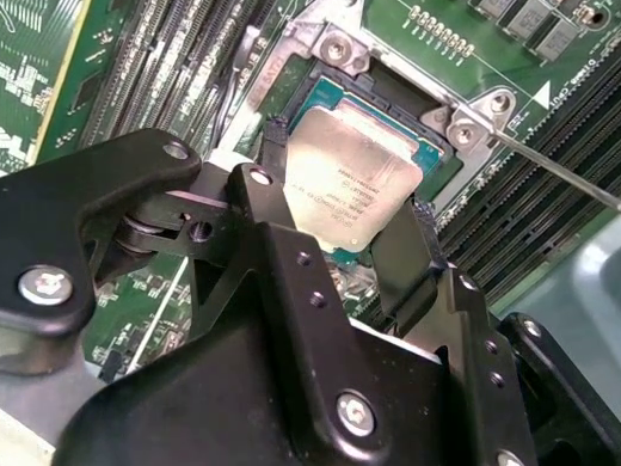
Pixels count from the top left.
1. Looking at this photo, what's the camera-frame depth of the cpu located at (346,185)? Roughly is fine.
15 cm
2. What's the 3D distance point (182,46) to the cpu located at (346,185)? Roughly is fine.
6 cm
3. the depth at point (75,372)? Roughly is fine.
6 cm
